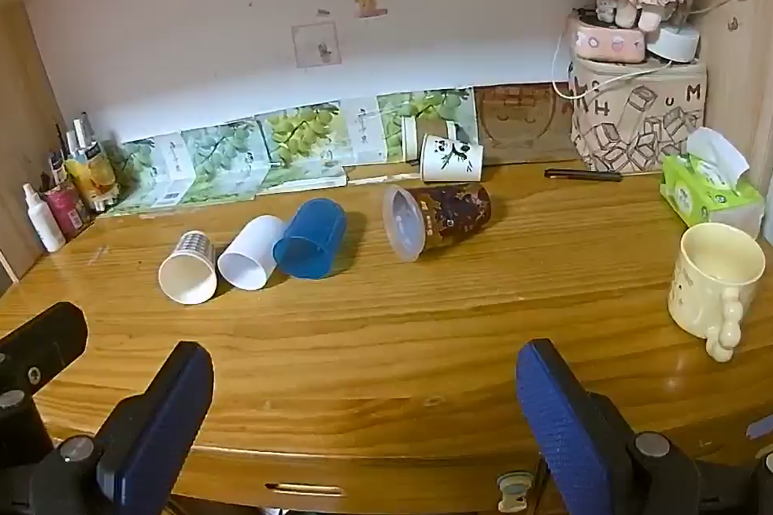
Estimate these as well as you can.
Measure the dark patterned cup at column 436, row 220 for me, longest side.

About 5.0 inches

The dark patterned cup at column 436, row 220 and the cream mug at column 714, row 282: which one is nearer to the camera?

The cream mug

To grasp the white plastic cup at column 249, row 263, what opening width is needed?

About 2.3 inches

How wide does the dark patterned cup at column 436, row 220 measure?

About 2.8 inches

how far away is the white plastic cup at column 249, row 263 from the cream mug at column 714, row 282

About 19.2 inches

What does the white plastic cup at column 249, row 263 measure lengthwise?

About 3.9 inches

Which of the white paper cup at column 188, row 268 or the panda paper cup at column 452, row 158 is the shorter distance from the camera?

The white paper cup

